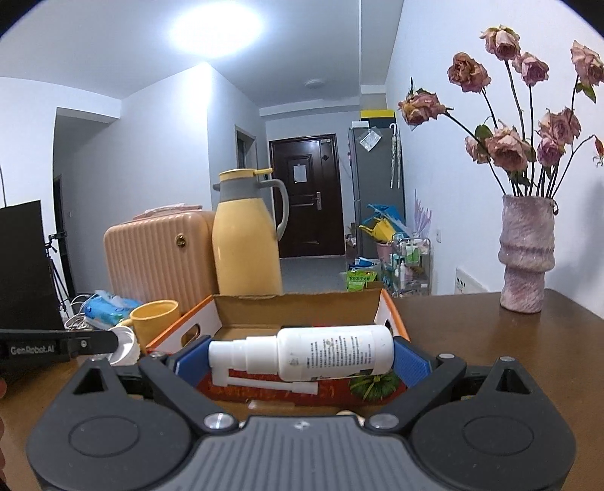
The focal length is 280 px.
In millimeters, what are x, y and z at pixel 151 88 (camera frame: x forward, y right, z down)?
(2478, -1825, -2219)

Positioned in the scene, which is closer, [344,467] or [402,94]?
[344,467]

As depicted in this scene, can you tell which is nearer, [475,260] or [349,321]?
[349,321]

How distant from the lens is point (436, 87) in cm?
128.6

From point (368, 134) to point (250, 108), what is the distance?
213.9 cm

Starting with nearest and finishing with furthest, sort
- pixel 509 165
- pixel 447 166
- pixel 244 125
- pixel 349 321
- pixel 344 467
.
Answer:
1. pixel 344 467
2. pixel 509 165
3. pixel 349 321
4. pixel 447 166
5. pixel 244 125

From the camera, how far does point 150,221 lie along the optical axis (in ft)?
1.785

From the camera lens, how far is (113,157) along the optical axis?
2757 mm

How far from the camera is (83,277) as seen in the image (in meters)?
3.284

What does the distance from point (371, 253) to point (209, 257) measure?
8.713ft

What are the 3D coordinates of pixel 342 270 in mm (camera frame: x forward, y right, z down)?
(4036, 564, -36)

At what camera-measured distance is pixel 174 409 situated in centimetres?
6.1

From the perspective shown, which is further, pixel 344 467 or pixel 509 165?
pixel 509 165

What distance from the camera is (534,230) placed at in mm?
396

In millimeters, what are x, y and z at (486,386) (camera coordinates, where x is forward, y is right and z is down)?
(64, 53, 33)

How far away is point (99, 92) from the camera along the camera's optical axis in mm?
2187

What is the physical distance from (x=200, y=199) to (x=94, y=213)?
178.4 centimetres

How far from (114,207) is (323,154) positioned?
3.343 m

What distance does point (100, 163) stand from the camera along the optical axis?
281.1 centimetres

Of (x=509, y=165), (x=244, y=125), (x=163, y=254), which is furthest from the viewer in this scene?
(x=244, y=125)

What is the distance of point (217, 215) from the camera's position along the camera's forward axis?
0.553 meters

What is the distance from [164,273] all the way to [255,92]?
12.954 ft

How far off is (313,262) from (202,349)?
4498mm
